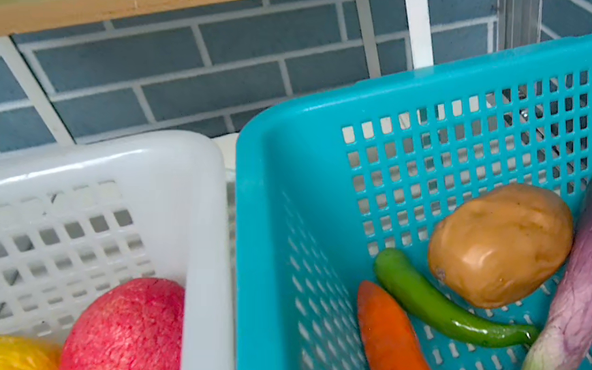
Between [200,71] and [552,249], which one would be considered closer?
[552,249]

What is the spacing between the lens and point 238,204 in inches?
7.93

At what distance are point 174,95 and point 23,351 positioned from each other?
272 mm

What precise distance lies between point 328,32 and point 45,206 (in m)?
0.290

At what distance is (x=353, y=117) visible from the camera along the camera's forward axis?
10.06 inches

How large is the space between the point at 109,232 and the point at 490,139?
0.205 metres

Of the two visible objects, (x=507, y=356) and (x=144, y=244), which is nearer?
(x=507, y=356)

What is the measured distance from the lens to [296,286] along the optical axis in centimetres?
18.1

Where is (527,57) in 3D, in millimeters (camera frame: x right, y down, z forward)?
(134, -71, 246)

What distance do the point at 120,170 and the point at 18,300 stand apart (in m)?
0.081

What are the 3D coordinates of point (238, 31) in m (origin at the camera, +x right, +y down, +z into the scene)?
(-0.045, -0.128, 0.450)

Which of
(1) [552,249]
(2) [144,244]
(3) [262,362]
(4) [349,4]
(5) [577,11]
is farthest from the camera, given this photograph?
(4) [349,4]

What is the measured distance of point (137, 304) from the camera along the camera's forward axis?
0.238m

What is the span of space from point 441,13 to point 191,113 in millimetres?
262

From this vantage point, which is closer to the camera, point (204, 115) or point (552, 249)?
point (552, 249)

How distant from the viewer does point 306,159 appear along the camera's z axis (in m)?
0.258

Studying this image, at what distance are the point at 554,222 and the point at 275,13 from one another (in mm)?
314

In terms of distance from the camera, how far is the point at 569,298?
20.3 centimetres

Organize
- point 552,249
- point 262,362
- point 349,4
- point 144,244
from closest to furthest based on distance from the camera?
point 262,362, point 552,249, point 144,244, point 349,4

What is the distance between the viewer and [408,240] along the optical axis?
0.287 m

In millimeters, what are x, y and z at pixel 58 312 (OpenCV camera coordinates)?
(-106, 57, 266)

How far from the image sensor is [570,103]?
0.837ft

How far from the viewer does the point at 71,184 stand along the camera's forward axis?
0.242m
